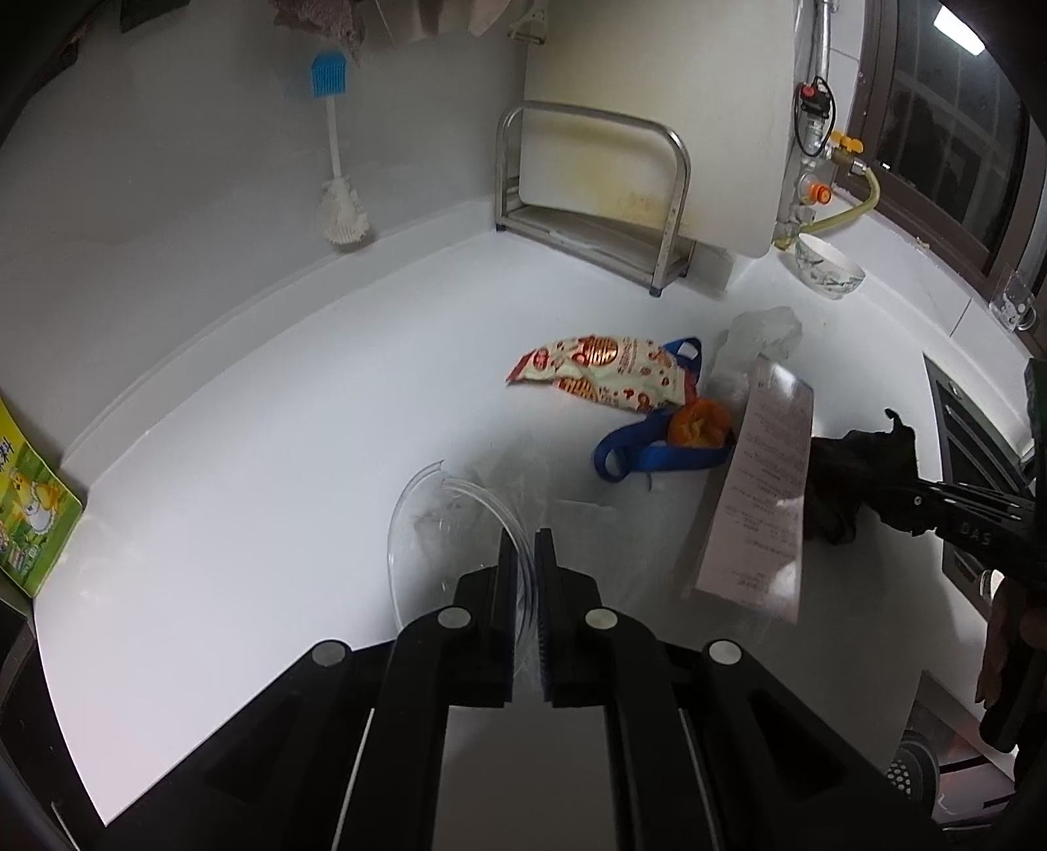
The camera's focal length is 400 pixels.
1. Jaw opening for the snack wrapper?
4.3 cm
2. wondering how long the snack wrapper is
11.4 cm
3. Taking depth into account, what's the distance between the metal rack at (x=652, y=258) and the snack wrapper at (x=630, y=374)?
20.5 cm
